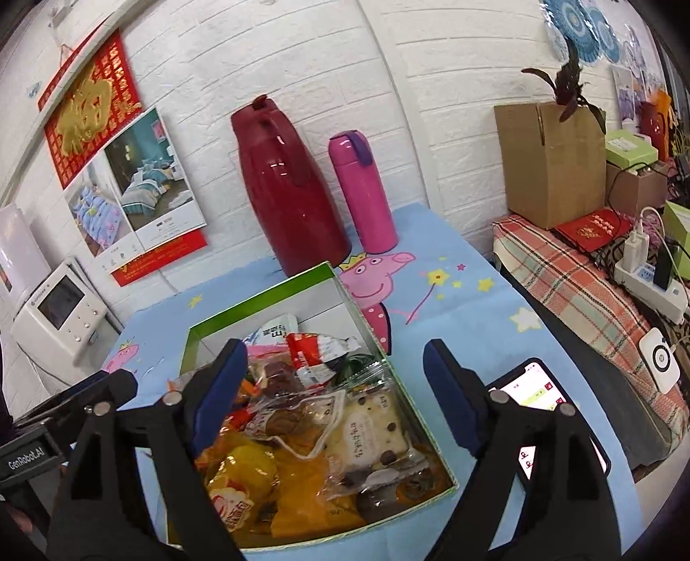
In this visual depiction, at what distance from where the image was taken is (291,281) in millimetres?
326

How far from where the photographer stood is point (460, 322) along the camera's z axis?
270 mm

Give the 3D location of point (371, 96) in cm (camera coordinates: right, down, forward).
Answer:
(5.4, -34.4, 41.5)

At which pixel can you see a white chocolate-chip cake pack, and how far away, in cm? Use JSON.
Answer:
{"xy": [376, 434], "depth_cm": 15.7}

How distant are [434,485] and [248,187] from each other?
1.483 ft

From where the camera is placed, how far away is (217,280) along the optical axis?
0.578 m

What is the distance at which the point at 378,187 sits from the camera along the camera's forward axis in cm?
38.4

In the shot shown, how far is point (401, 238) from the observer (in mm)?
450

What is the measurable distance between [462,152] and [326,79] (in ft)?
1.034

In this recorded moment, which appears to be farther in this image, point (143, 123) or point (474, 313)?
point (143, 123)

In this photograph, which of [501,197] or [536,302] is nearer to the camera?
[536,302]

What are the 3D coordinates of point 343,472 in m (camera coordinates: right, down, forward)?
(0.001, 0.122, 0.138)

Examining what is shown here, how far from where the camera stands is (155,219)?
0.472m

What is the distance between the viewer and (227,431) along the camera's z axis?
153 millimetres

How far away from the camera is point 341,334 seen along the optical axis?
0.320 m

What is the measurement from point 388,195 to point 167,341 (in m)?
0.543

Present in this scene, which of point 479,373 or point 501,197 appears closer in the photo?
point 479,373

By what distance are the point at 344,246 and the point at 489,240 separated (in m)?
0.405
